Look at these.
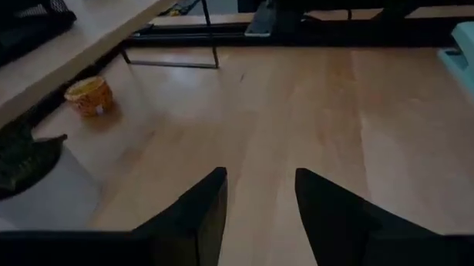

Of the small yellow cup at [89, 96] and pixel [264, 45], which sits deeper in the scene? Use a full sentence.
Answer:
Looking at the small yellow cup at [89, 96] and pixel [264, 45], the one further back is pixel [264, 45].
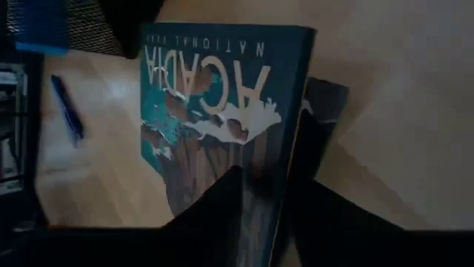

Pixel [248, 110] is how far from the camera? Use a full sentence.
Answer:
The distance between the lens and pixel [248, 110] is 9.8 cm.
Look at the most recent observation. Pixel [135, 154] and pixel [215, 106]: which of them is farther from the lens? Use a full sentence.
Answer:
As for pixel [135, 154] and pixel [215, 106], the farther away is pixel [135, 154].
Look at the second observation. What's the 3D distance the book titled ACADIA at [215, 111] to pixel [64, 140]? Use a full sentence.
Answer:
The book titled ACADIA at [215, 111] and pixel [64, 140] sit about 41.9 cm from each other.
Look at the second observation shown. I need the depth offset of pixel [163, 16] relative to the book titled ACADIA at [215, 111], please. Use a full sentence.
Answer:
The extra depth of pixel [163, 16] over the book titled ACADIA at [215, 111] is 10.3 cm.
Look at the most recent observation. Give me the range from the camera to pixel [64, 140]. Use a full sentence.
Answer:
The distance from the camera to pixel [64, 140] is 41.4 cm.
